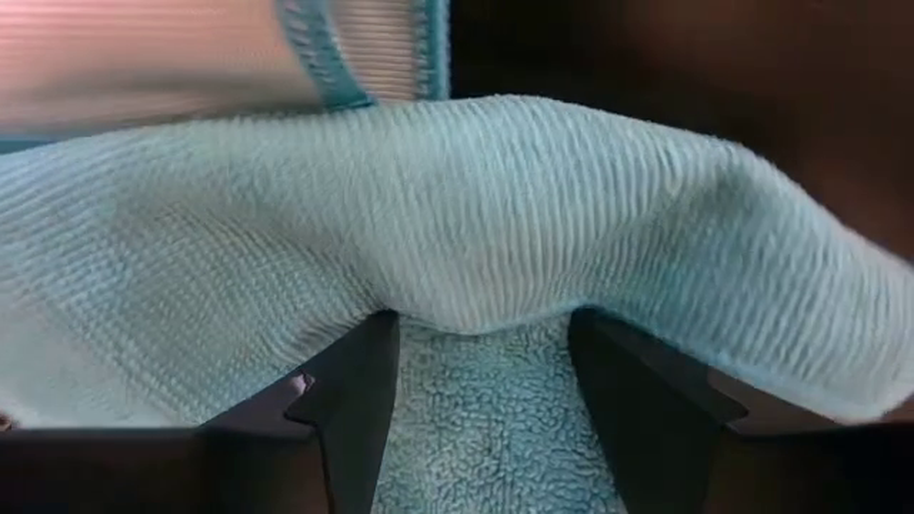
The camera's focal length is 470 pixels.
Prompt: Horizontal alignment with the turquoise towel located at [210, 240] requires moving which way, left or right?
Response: The side of the gripper that the turquoise towel located at [210, 240] is on is the left.

